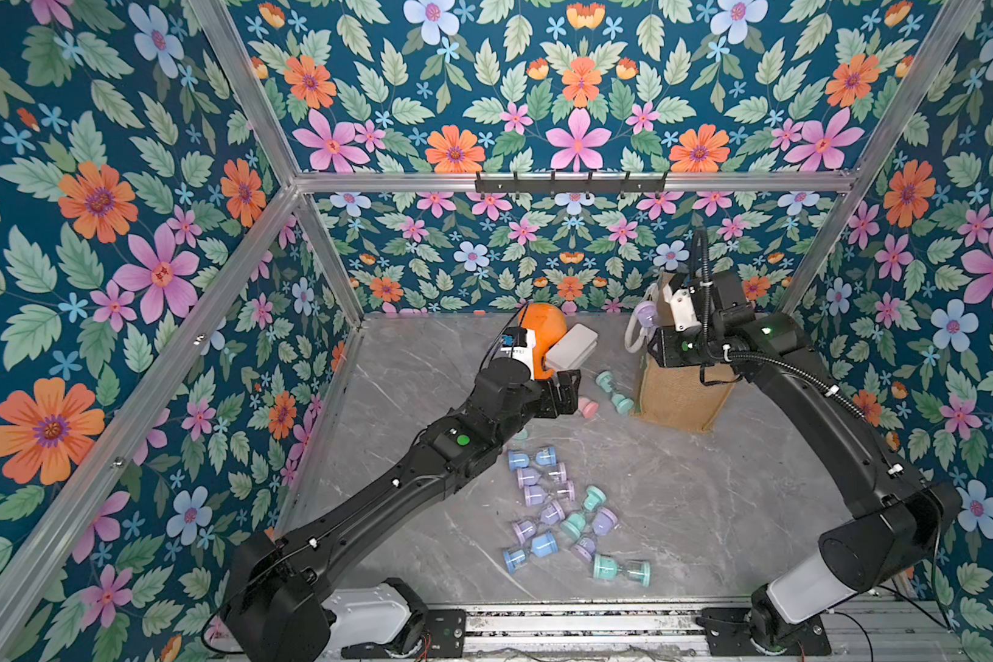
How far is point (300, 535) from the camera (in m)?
0.435
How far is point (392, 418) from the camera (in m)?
1.027
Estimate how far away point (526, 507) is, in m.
0.877
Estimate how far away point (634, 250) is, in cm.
110.4
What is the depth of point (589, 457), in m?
0.961
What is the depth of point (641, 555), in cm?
83.7
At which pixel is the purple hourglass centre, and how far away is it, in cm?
(524, 529), 83.2 cm
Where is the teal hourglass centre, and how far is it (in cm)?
(595, 496), 88.3 cm
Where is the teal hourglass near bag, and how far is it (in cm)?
(604, 378), 105.0 cm
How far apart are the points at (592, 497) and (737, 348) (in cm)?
48.3
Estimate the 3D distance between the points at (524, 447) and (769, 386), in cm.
57.5
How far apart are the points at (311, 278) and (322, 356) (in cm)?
19.3
